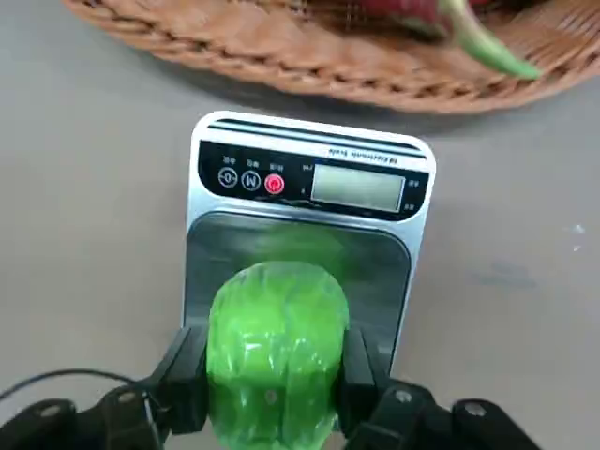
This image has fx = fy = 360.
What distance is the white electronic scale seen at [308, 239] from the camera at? The range from the camera to the white electronic scale seen at [308, 239] is 22.4 centimeters.
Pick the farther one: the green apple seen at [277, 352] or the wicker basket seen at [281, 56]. Measured from the camera, the farther of the green apple seen at [277, 352] and the wicker basket seen at [281, 56] is the wicker basket.
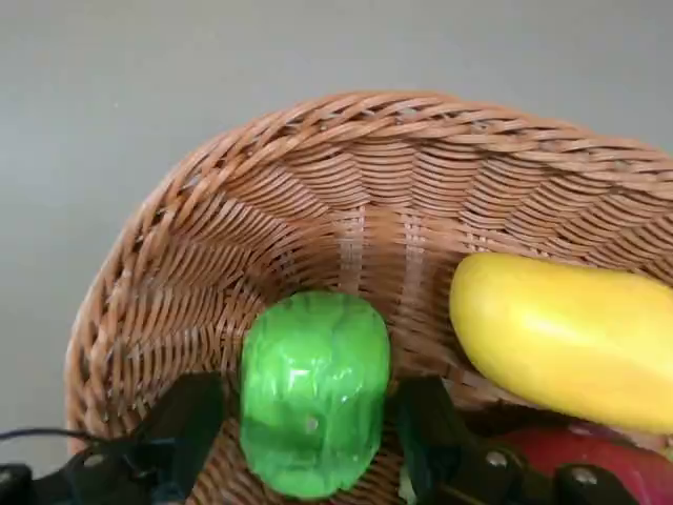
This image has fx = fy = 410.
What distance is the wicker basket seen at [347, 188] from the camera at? The range from the camera to the wicker basket seen at [347, 188] is 18.2 centimeters.
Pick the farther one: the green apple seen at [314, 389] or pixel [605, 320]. Measured from the camera, the farther of the green apple seen at [314, 389] and pixel [605, 320] is pixel [605, 320].
